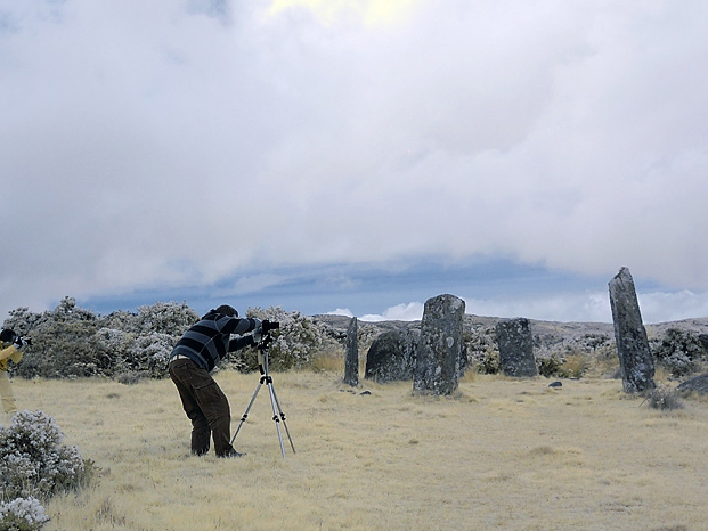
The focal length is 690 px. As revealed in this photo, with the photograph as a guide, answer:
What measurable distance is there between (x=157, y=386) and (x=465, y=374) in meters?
8.28

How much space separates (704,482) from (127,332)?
1852 cm

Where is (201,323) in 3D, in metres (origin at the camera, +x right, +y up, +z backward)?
(-1.88, -0.71, -8.46)

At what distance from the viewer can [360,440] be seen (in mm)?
9666

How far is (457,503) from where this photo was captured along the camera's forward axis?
654cm

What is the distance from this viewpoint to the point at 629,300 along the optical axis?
14.9m

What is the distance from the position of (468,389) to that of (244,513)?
11415mm

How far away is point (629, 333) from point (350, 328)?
6290 mm

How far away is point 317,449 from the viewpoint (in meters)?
8.96

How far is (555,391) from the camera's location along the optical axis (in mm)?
15750

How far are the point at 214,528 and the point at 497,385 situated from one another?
42.5ft

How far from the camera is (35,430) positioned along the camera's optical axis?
6.64 m

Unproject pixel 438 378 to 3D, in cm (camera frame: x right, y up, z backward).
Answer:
(176, -237, -1435)

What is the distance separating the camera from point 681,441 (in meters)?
9.56

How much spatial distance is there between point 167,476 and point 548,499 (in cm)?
392

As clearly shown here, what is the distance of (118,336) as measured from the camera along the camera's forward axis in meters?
20.2

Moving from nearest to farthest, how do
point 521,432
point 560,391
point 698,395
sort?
1. point 521,432
2. point 698,395
3. point 560,391

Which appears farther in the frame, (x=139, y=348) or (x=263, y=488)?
(x=139, y=348)

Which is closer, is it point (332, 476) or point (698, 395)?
point (332, 476)

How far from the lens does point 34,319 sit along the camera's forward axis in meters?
20.6

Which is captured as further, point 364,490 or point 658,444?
point 658,444

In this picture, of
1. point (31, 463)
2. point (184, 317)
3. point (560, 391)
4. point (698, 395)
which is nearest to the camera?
point (31, 463)

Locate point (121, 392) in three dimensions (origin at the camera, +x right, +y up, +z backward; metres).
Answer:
(-5.10, -2.79, -15.12)
